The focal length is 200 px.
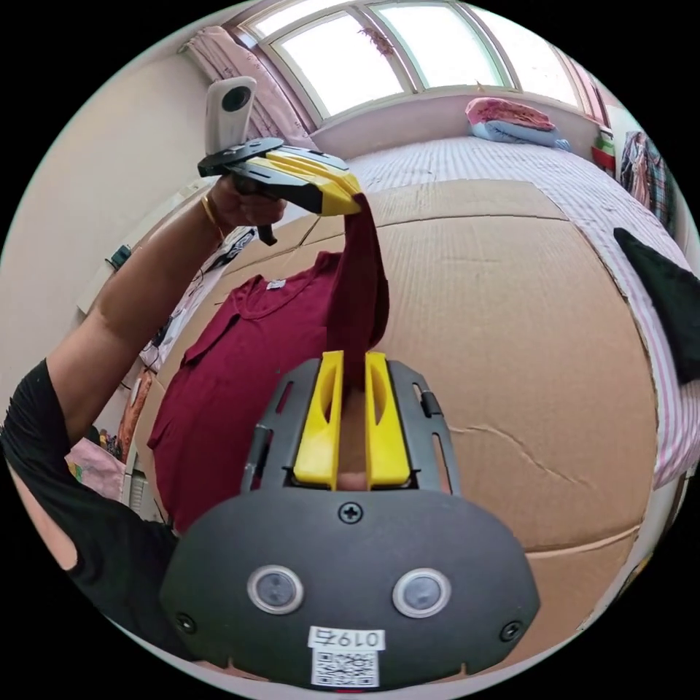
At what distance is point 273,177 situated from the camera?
0.386 feet

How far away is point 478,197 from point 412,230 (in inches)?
9.22

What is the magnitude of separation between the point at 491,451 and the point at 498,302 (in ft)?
0.620

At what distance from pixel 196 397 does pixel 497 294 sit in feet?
1.969

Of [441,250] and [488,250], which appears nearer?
[488,250]

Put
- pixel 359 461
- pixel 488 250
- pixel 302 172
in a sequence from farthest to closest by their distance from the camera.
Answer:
pixel 488 250
pixel 359 461
pixel 302 172

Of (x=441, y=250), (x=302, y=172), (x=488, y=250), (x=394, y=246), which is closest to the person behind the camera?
(x=302, y=172)

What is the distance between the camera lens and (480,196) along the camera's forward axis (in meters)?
0.372

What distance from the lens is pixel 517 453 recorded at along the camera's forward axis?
14.2 centimetres

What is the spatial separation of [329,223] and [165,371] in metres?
0.809

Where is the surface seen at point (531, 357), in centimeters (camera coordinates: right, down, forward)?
(20.4, 0.2, 17.7)

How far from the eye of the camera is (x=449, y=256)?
1.001 feet

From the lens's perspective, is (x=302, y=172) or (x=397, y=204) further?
(x=397, y=204)

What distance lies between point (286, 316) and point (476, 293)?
327 millimetres

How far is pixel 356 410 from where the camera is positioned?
0.233m

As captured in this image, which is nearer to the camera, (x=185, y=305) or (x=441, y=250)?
(x=441, y=250)

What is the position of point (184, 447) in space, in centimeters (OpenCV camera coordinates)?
(-35.1, 19.3, 32.1)

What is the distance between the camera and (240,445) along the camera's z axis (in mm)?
269

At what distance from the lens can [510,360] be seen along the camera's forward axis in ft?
0.619

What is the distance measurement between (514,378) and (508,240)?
275mm

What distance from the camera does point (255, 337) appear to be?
389 millimetres

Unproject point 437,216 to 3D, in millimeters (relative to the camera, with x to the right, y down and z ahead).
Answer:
(200, -319, 384)

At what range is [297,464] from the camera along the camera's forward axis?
0.062 metres
